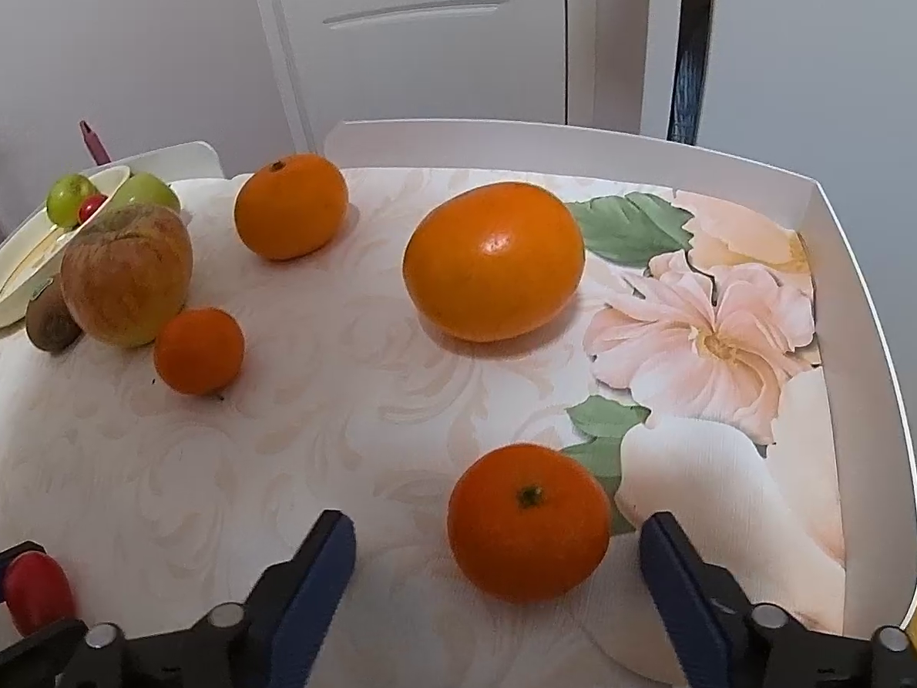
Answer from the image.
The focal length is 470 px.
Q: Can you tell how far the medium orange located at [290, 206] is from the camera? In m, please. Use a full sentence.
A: From the viewpoint of this photo, the medium orange located at [290, 206] is 0.181m away.
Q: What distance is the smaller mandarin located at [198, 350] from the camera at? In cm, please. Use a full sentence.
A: In camera coordinates, the smaller mandarin located at [198, 350] has a depth of 14.0cm.
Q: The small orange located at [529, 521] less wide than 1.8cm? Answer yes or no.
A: no
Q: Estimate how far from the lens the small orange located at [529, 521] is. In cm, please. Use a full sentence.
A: Measured from the camera, the small orange located at [529, 521] is 9.5cm away.
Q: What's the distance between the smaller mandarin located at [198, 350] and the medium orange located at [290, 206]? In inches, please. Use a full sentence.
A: From the smaller mandarin located at [198, 350] to the medium orange located at [290, 206] it is 3.2in.
